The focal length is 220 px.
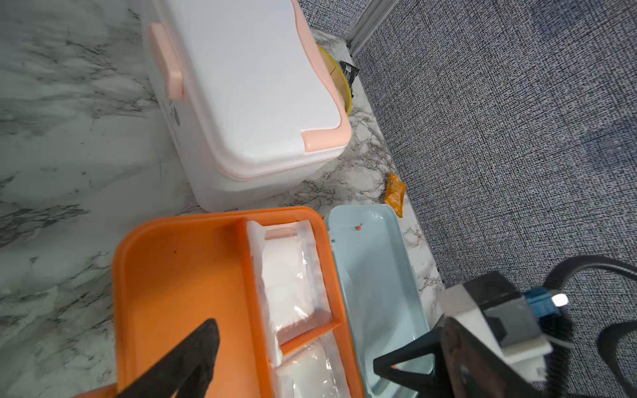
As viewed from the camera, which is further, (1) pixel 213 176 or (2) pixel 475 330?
(1) pixel 213 176

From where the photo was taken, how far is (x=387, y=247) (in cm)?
34.9

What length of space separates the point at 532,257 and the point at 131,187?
0.705 m

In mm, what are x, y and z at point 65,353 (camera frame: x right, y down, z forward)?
(-218, 118, 186)

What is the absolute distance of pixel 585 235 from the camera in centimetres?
41.0

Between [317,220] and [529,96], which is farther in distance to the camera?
[529,96]

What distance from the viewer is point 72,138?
0.225 m

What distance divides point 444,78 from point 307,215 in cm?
51.2

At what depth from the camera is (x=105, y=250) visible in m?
0.217

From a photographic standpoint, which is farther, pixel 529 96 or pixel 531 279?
pixel 531 279

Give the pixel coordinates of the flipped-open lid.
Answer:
(375, 276)

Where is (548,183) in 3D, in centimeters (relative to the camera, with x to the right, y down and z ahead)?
(43.2, -3.6, 43.0)

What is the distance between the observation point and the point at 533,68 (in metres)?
0.410

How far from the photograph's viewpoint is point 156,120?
276mm

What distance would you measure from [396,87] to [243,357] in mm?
647

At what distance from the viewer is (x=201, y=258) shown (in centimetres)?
16.8

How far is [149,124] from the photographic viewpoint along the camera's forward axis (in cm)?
26.9

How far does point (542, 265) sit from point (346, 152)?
0.467 metres
